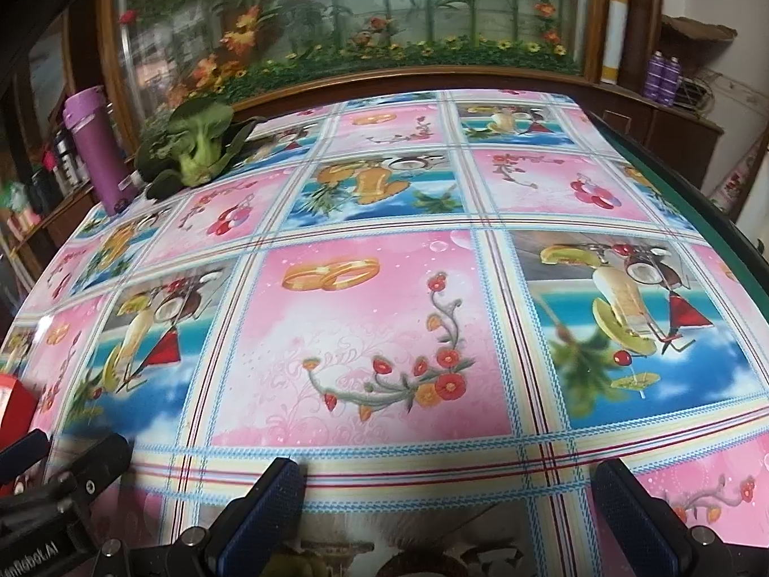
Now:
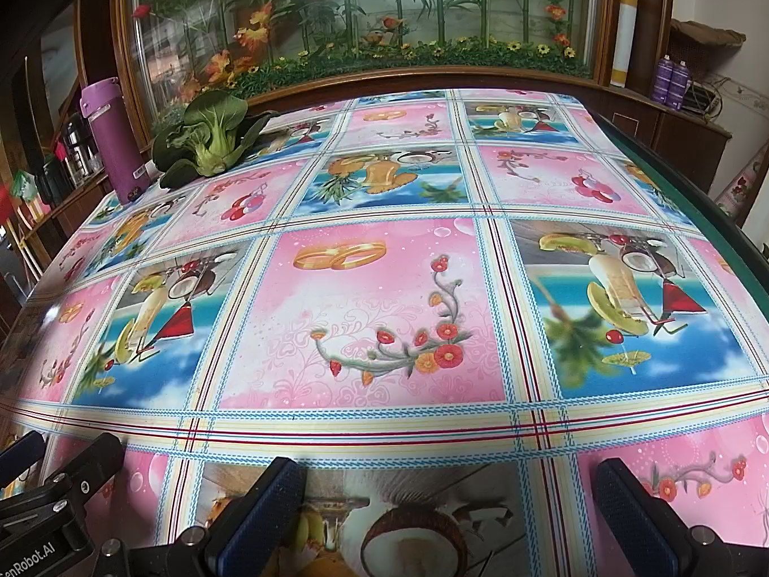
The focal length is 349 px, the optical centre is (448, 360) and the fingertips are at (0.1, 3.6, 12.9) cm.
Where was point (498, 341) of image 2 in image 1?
[502, 368]
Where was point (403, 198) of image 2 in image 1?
[395, 208]
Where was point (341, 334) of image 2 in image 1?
[335, 363]
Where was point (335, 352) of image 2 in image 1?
[329, 384]
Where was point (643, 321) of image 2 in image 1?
[650, 339]
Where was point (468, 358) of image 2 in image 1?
[471, 388]
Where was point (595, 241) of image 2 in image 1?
[598, 252]
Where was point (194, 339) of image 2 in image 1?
[181, 368]
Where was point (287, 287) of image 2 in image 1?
[276, 311]
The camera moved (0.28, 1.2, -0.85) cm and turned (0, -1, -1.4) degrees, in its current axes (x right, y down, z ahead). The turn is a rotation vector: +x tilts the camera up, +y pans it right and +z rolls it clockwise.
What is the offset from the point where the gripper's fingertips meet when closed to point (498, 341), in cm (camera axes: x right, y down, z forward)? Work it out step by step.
In image 1: (502, 368)
Lens distortion: small
With the camera's turn undone = (502, 368) rotated by (0, 1, 1.4) degrees = (508, 369)
Shift in y = 369 - 341 = 28 px
Pixels from centre = 369 - 360 = 9 px
Depth = (focal length · move down - pixels from centre · move ahead) / shift = (349 · 1.2 - 9 · (-0.85)) / 28 = (418.8 - (-7.65)) / 28 = 426.45 / 28 = 15.2 cm
Right of the camera = (x - centre x) · depth / focal length = (498 - 448) · 15.2 / 349 = 2.2 cm
Down from the camera = (y - centre y) · depth / focal length = (341 - 360) · 15.2 / 349 = -0.8 cm
From the fingertips = (right, down, depth) - fingertips = (2.2, -0.8, 15.2) - (0.1, 3.6, 12.9) = (2.1, -4.4, 2.3) cm
Is that point where the fingertips would close? no
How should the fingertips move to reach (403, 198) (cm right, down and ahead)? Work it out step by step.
In image 1: (395, 208)
Lens distortion: small
With the camera's turn undone = (395, 208) rotated by (0, 1, 1.4) degrees = (405, 207)
Shift in y = 207 - 198 = 9 px, too small to triangulate
Depth ≈ 22.2 cm
Right of the camera ≈ -3.1 cm
Down from the camera ≈ -11.3 cm
From the fingertips = (right, down, depth) - fingertips = (-3.1, -11.3, 22.2) - (0.1, 3.6, 12.9) = (-3.2, -14.9, 9.3) cm
Is that point where the fingertips would close? no
